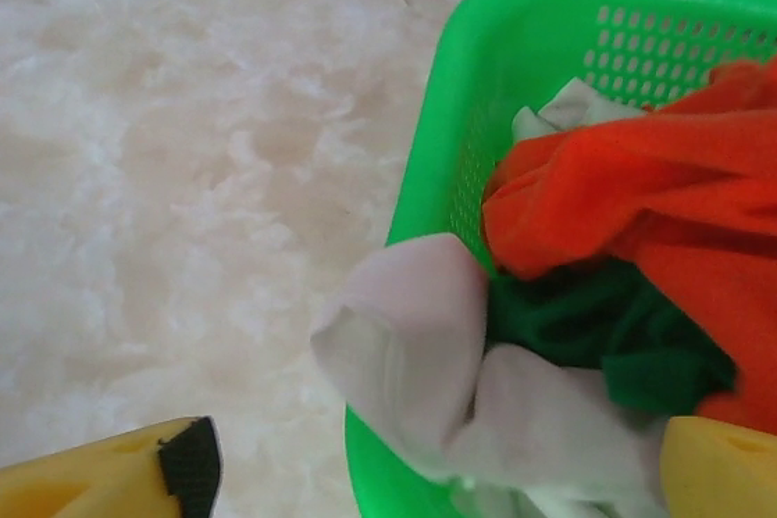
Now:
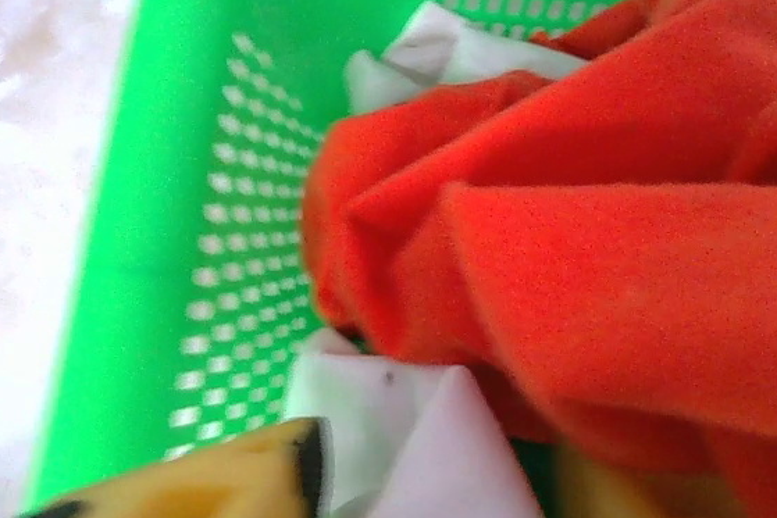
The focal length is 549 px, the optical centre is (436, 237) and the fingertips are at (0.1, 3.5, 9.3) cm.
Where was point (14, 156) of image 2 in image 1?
[361, 166]
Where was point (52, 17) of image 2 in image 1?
[385, 84]
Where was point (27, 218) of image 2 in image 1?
[369, 205]
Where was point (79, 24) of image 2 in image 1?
[402, 89]
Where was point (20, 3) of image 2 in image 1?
[365, 74]
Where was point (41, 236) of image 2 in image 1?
[377, 216]
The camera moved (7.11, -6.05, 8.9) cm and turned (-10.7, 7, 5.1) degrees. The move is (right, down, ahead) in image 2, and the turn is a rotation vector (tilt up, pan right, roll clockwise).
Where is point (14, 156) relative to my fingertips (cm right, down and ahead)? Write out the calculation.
Match in image 1: (361, 166)
Lens distortion: small
Corrected for the turn = (361, 166) rotated by (10.7, -7, -5.1) degrees = (275, 65)
Shift in x = 275 - 14 = 261 px
Pixels from centre = 275 - 436 = -161 px
Depth = (focal length * move right - pixels from centre * move ahead) / shift = (549 * 7.11 - (-161) * 8.9) / 261 = (3903.39 - (-1432.9)) / 261 = 5336.29 / 261 = 20.4 cm
Right of the camera: about -15.9 cm
Down from the camera: about -3.1 cm
From the fingertips = (right, down, depth) - fingertips = (-15.9, -3.1, 20.4) - (0.1, 3.5, 9.3) = (-16.0, -6.6, 11.1) cm
Between the fingers? no
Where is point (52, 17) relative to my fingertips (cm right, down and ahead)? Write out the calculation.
Match in image 1: (385, 84)
Lens distortion: small
Corrected for the turn = (385, 84) rotated by (10.7, -7, -5.1) degrees = (290, -30)
Shift in x = 290 - 52 = 238 px
Pixels from centre = 290 - 436 = -146 px
Depth = (focal length * move right - pixels from centre * move ahead) / shift = (549 * 7.11 - (-146) * 8.9) / 238 = (3903.39 - (-1299.4)) / 238 = 5202.79 / 238 = 21.9 cm
Right of the camera: about -15.6 cm
Down from the camera: about -8.9 cm
From the fingertips = (right, down, depth) - fingertips = (-15.6, -8.9, 21.9) - (0.1, 3.5, 9.3) = (-15.7, -12.4, 12.6) cm
Between the fingers? no
